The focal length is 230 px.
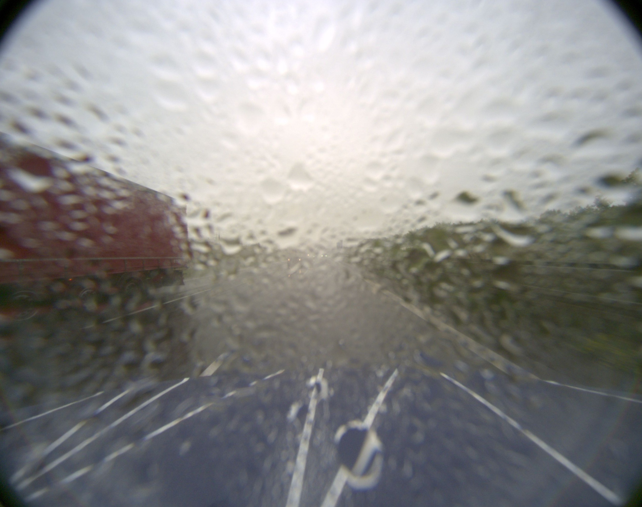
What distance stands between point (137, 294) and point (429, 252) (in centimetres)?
1560

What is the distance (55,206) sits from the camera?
5.18 meters

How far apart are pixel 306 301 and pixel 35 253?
6418mm

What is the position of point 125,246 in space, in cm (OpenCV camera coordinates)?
(-604, -29, 692)

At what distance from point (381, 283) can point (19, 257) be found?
38.6 feet

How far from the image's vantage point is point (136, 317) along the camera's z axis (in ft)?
20.4

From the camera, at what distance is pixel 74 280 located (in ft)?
18.1

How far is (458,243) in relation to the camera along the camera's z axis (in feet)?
196

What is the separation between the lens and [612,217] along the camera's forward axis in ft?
119

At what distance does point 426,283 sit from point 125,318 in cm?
1095

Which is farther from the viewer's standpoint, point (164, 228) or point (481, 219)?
point (481, 219)

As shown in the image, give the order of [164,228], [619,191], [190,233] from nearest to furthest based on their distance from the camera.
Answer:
[164,228]
[190,233]
[619,191]

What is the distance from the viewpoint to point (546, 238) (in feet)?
132

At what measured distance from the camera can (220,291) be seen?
10174mm

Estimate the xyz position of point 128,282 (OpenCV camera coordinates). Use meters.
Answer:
(-5.90, 0.80, 6.87)

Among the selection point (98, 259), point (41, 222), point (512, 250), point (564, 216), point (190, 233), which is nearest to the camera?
point (41, 222)

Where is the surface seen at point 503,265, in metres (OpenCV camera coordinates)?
(7.81, 0.38, 9.73)

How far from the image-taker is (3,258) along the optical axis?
4.30 metres

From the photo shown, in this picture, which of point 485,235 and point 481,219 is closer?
point 485,235

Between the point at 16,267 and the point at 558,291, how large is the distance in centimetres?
1138

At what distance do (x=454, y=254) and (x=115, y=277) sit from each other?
56.5 m

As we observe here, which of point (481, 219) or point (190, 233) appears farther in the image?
point (481, 219)

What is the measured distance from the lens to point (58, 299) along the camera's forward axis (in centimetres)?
514
